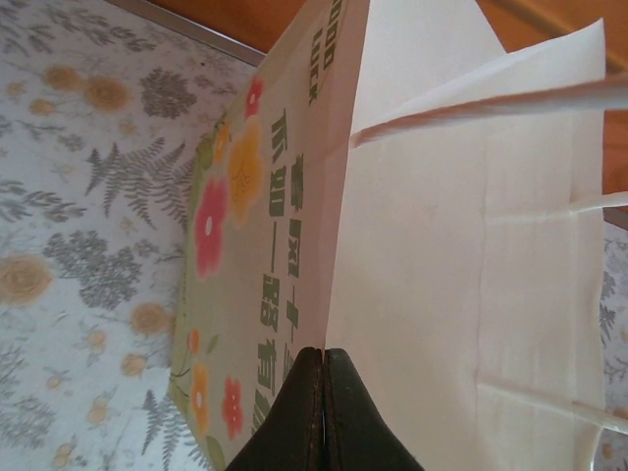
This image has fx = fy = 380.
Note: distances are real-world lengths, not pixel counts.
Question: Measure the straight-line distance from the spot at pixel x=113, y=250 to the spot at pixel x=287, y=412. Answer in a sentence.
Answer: As the crow flies, the spot at pixel x=113, y=250 to the spot at pixel x=287, y=412 is 336 mm.

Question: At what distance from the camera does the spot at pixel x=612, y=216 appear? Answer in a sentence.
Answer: The distance between the lens and the spot at pixel x=612, y=216 is 681 mm.

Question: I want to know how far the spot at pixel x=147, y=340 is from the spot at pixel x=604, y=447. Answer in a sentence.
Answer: From the spot at pixel x=147, y=340 to the spot at pixel x=604, y=447 it is 599 mm.

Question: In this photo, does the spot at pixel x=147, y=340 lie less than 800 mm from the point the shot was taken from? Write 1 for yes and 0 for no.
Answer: 1

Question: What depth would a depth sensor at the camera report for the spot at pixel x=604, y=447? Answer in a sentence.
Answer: The estimated depth of the spot at pixel x=604, y=447 from the camera is 512 mm.

